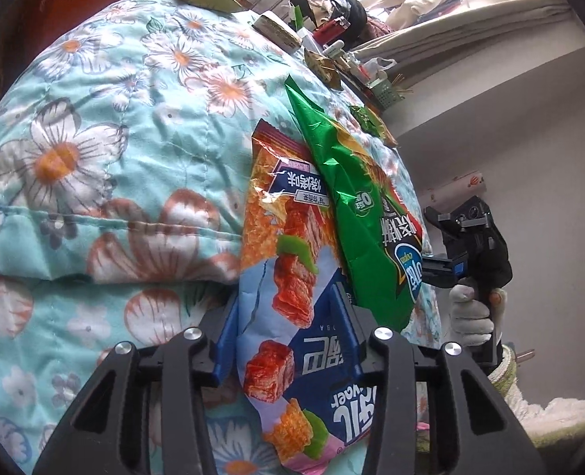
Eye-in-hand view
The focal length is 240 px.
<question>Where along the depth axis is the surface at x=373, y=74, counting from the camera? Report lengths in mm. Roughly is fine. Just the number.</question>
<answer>1053</answer>
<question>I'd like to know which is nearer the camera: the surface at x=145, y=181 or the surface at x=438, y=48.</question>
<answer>surface at x=145, y=181</answer>
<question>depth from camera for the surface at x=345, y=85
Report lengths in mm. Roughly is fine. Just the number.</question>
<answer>409</answer>
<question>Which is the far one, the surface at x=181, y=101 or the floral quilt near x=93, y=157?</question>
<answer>surface at x=181, y=101</answer>
